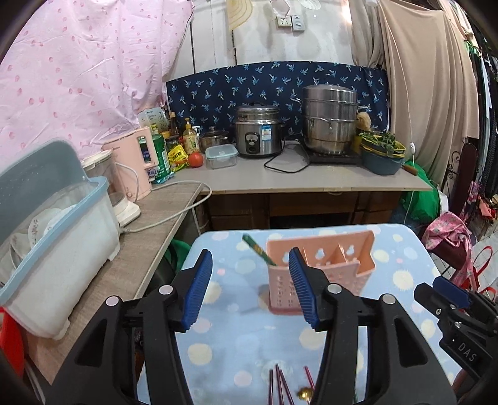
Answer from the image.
The camera sees the rice cooker seen at (258, 124) at a depth of 85.7 centimeters.
The width of the rice cooker seen at (258, 124) is 23.1 centimeters.
The distance of the rice cooker seen at (258, 124) from the pink perforated utensil basket seen at (343, 256) is about 74.4 centimeters.
